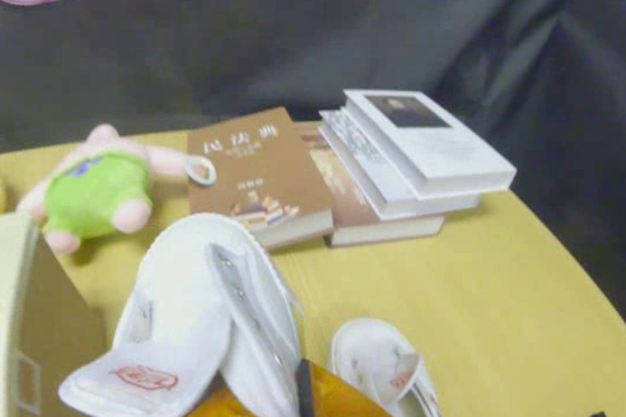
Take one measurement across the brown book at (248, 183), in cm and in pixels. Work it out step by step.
Physical size ≈ 17.0 cm
Opposite edges: (190, 199), (315, 167)
Size in the image = √((315 − 190)² + (199 − 167)²) = 129 px
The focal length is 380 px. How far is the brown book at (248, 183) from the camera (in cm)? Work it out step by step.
Depth = focal length × physical size ÷ size in the image = 380 × 17.0 ÷ 129 = 50.1 cm
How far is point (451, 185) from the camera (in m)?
0.473
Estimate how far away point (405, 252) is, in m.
0.494
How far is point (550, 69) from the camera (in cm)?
82.0
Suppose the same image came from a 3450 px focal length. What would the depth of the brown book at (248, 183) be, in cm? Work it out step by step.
Depth = focal length × physical size ÷ size in the image = 3450 × 17.0 ÷ 129 = 454.7 cm
